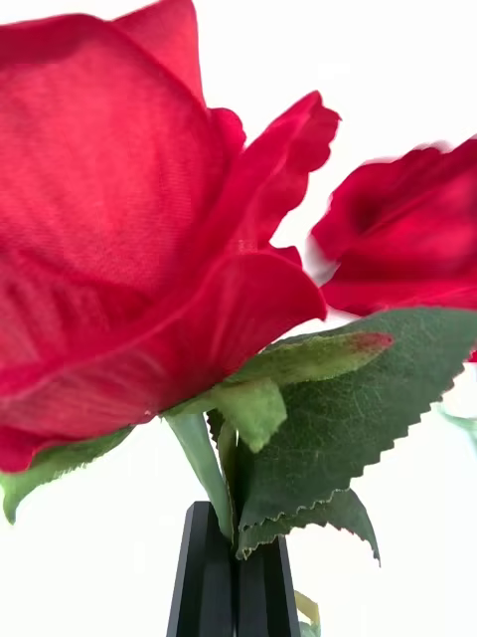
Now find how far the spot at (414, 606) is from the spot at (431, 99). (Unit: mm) 266mm.
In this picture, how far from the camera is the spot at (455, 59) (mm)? 189mm.
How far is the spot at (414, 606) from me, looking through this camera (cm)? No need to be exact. 21cm.
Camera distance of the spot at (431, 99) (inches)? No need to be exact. 7in.
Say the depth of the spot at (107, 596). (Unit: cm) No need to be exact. 16cm.
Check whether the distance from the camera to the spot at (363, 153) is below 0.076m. No.
